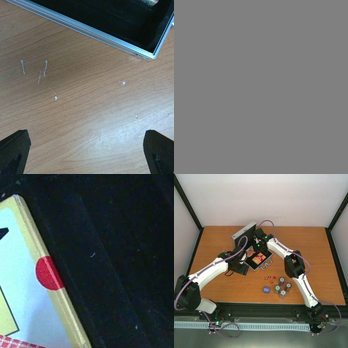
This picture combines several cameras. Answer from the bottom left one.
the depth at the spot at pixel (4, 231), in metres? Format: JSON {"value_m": 0.102}
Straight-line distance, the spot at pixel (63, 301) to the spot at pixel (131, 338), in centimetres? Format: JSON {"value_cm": 3.2}
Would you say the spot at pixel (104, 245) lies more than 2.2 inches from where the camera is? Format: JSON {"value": true}
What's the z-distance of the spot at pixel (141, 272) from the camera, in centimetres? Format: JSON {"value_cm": 11.7}
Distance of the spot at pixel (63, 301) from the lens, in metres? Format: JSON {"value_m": 0.102}
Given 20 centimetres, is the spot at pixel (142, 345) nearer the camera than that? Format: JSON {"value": true}
